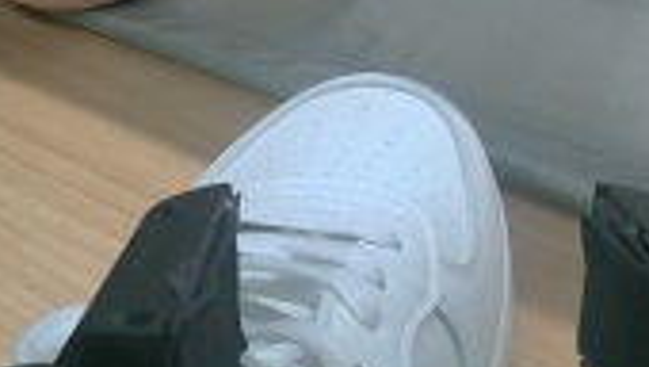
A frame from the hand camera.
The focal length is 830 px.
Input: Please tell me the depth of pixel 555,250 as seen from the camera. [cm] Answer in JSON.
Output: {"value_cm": 26.7}
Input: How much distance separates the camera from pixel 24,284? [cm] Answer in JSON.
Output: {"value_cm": 27.5}
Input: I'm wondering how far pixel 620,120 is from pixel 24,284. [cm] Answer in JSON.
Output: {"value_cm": 21.9}
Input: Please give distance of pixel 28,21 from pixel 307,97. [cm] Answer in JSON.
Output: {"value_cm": 21.2}
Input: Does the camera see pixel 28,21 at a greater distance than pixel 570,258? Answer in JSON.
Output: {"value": true}
